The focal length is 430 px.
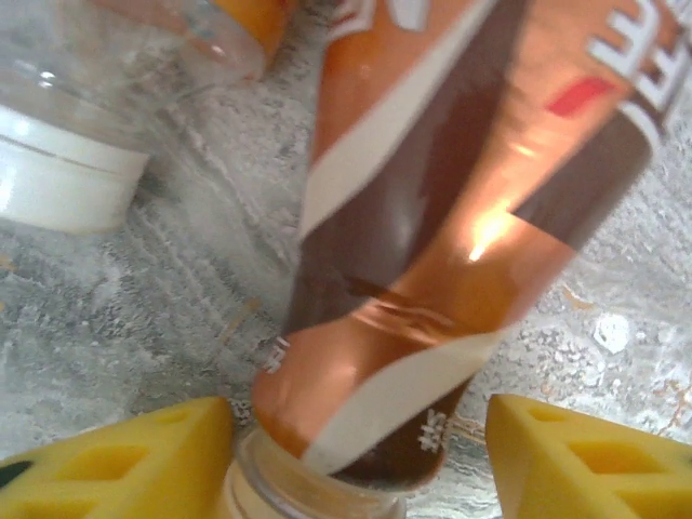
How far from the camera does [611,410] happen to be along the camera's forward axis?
11.1 centimetres

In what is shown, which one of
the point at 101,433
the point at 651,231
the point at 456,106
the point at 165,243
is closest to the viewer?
the point at 456,106

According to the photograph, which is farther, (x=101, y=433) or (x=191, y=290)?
(x=191, y=290)

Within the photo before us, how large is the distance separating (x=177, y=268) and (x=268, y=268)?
0.02 m

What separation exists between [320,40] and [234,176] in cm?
3.9

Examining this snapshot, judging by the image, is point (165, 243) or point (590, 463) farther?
point (165, 243)

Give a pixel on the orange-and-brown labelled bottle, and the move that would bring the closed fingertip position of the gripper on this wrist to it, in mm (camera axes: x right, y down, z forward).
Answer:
(434, 215), offset (9, -40, -41)

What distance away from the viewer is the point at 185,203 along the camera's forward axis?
94mm

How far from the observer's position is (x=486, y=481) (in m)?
0.10

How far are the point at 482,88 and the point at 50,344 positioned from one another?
9.6 cm

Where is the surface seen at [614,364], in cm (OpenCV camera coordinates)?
(7.0, 2.8, 11.1)

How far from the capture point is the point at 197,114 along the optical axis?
0.10m

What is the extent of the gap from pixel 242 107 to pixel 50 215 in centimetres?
4.7

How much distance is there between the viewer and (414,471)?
0.203 feet

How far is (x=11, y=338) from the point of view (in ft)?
0.29

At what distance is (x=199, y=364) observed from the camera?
0.09 meters

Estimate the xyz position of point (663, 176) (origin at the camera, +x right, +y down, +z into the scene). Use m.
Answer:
(0.086, -0.023, 0.115)

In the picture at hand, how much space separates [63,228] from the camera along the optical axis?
0.229 ft

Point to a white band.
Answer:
(65,162)
